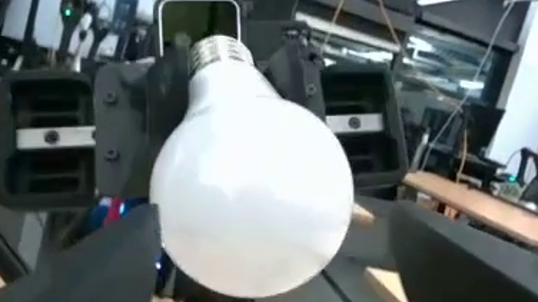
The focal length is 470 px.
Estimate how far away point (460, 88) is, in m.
4.892
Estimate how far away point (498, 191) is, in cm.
339.2
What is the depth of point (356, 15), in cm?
465.7
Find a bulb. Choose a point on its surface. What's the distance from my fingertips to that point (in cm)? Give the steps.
Where the fingertips would meet: at (287, 220), depth ≈ 10.9 cm
Bulb: at (252, 178), depth ≈ 11.6 cm
Ahead = object depth − fingertip depth = 11.6 − 10.9 = 0.7 cm
Right of the fingertips ≈ -0.8 cm
Down from the fingertips ≈ -0.9 cm
Distance = √(ahead² + right² + down²) = √(0.7² + (-0.8)² + (-0.9)²) = 1.4 cm
